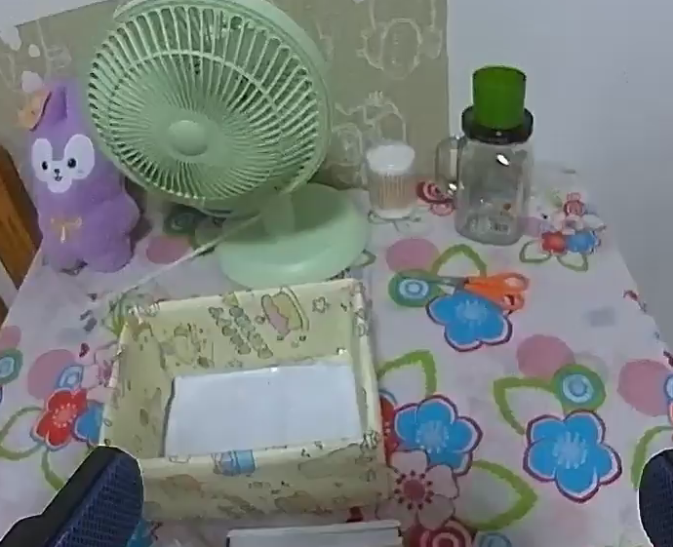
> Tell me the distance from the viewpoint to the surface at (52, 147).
~0.623 m
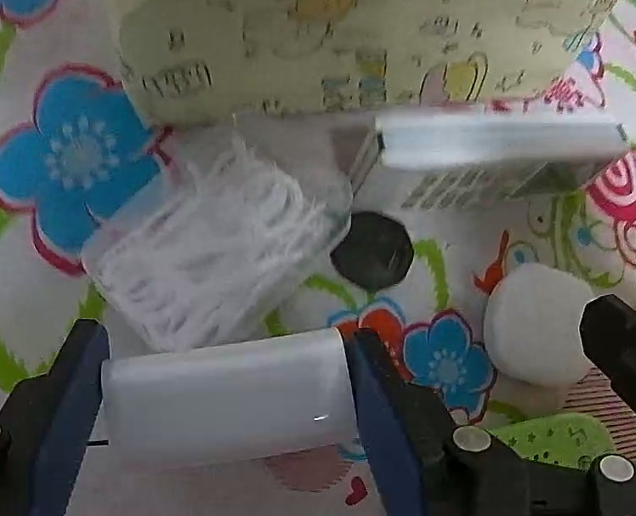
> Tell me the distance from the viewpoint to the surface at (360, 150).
~0.210 m
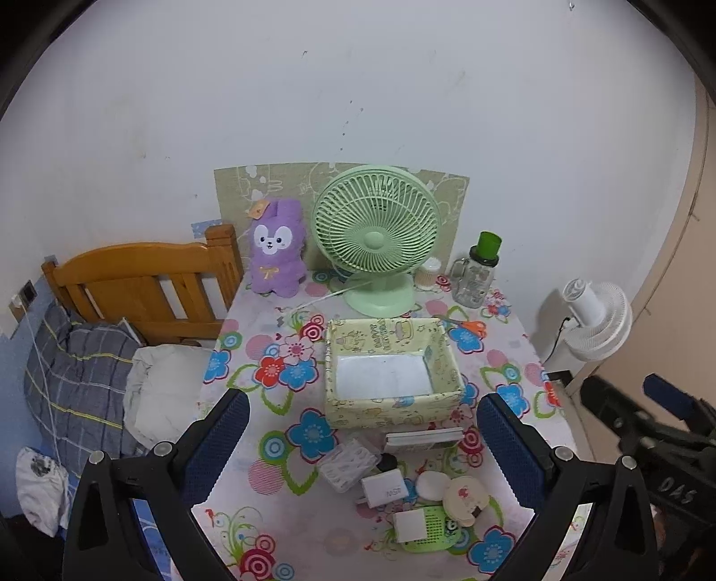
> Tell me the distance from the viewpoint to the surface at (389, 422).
~0.397 m
